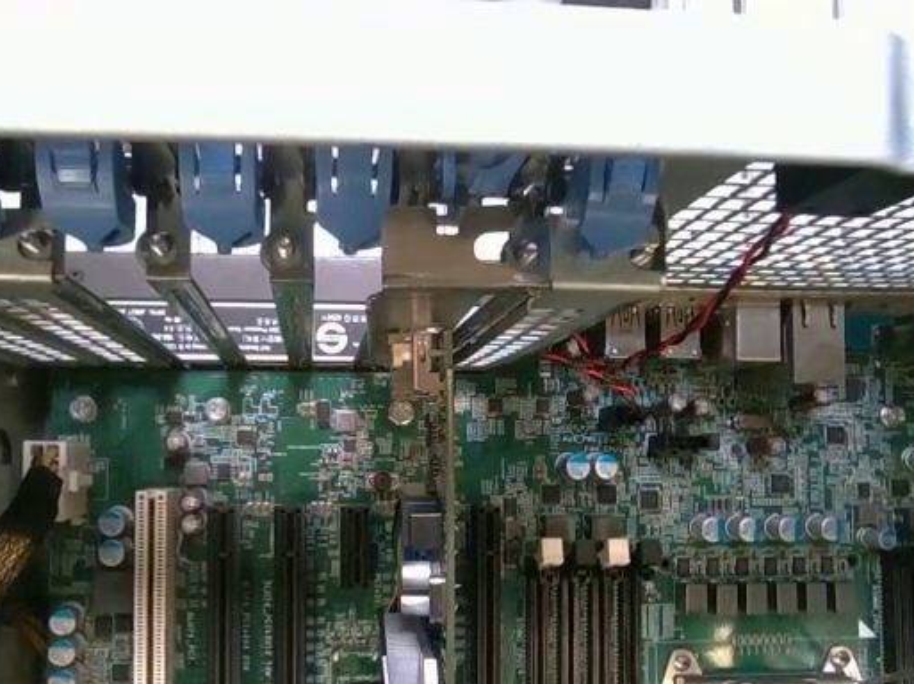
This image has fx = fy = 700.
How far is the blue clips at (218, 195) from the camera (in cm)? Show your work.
Physical size ~ 1.1 cm
Edge pixels: (183, 199), (259, 192)
Apparent size = sqrt((259 - 183)**2 + (199 - 192)**2) = 76 px
Depth = focal length * physical size / apparent size = 700 * 1.1 / 76 = 10.1 cm
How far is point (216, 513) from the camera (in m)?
0.213
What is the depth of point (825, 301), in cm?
20.6
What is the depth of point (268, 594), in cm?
22.2
